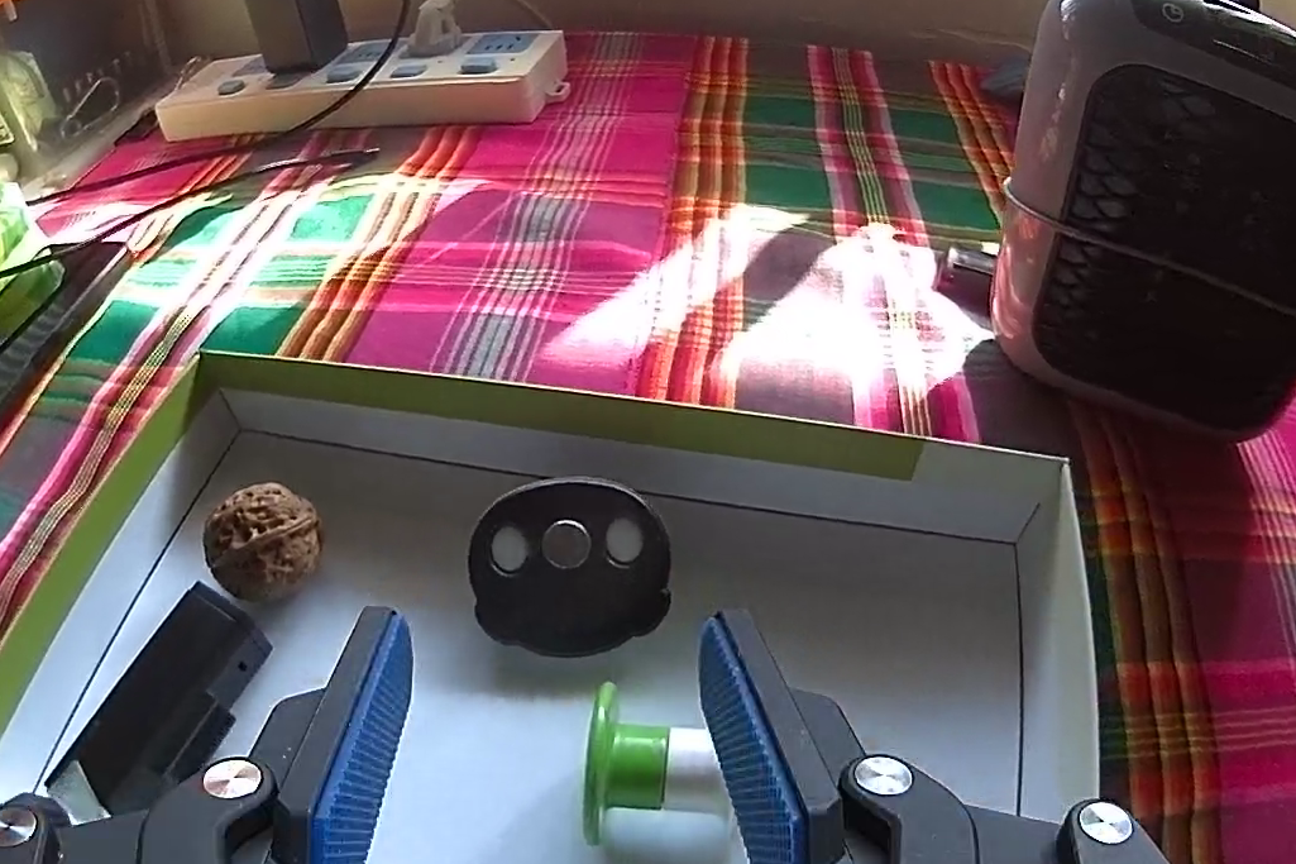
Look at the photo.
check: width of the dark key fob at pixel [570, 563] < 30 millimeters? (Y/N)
N
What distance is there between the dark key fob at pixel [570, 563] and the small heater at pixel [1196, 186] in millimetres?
I get 188 millimeters.
